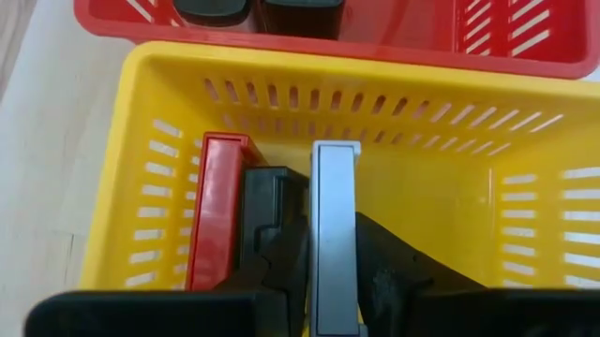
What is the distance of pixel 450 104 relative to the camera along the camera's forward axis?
0.308 ft

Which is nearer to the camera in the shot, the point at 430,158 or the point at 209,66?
the point at 209,66

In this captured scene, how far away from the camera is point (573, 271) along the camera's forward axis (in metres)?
0.099

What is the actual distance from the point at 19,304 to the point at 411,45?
0.701 feet

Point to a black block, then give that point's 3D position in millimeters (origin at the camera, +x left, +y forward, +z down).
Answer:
[270,202], at (11, 101, 10)

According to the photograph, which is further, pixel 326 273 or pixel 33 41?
pixel 33 41

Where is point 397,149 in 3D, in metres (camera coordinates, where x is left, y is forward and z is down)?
(-0.041, 0.133, -0.010)

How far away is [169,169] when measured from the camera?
0.335 ft

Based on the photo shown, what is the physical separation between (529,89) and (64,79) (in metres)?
0.191

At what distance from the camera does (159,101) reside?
0.094 meters

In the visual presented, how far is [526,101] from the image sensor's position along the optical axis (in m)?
0.088

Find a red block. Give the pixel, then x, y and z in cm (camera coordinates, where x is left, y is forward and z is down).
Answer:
(215, 211), at (2.8, 9.9, 1.3)

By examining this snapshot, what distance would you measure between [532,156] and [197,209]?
4.91 inches

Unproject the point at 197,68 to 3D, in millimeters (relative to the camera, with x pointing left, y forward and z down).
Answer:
(31, 89, -30)

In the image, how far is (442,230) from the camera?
0.133m

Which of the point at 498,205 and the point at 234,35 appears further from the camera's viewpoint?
the point at 498,205

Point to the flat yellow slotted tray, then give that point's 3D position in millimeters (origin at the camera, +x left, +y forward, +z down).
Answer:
(525, 244), at (-87, 117, 28)

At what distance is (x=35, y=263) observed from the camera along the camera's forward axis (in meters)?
0.135

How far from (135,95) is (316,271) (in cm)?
7.2

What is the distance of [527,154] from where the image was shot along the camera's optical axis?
0.117 meters
